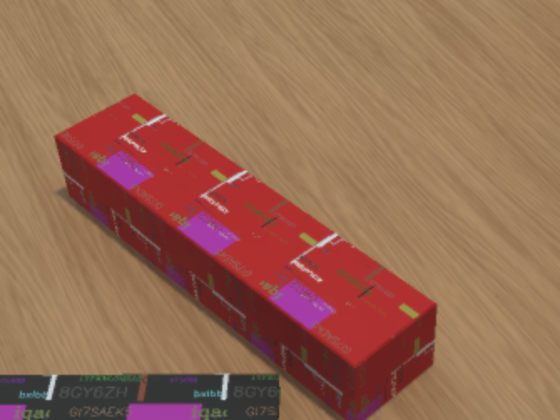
estimated depth of the spot at x=246, y=402	43 centimeters
estimated depth of the box at x=251, y=256	45 centimeters
estimated depth of the spot at x=64, y=348	47 centimeters
estimated depth of the spot at x=380, y=235	51 centimeters
